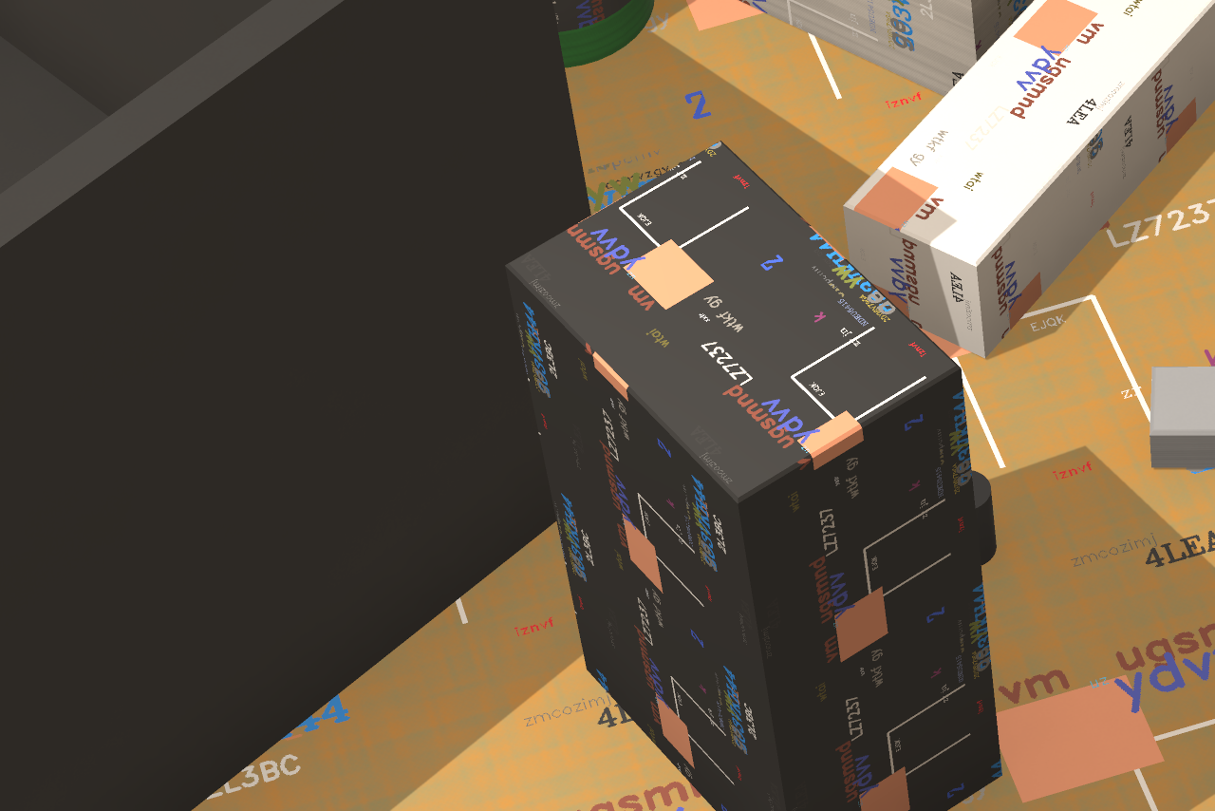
[INFO] dist the box at pixel <760, 500> to the point at <981, 559>: 0.6 feet
[INFO] distant one of the box at pixel <760, 500>, the point at <1196, 151>: The point at <1196, 151>
[INFO] depth reading for the point at <187, 467>: 3.9 feet
